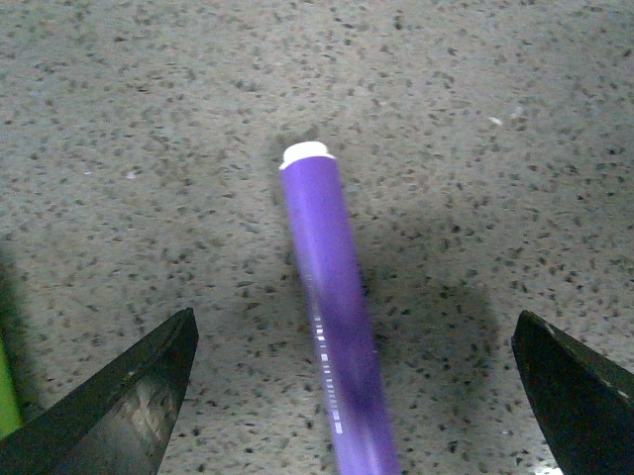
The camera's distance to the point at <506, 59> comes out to 11 cm.
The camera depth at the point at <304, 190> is 10 cm.
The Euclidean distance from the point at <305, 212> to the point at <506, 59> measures 8 cm.
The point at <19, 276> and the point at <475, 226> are 13 cm apart.
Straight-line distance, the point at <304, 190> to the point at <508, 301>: 6 cm.
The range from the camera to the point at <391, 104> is 11 cm.
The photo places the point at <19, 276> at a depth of 11 cm.
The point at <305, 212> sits 10 cm from the camera.
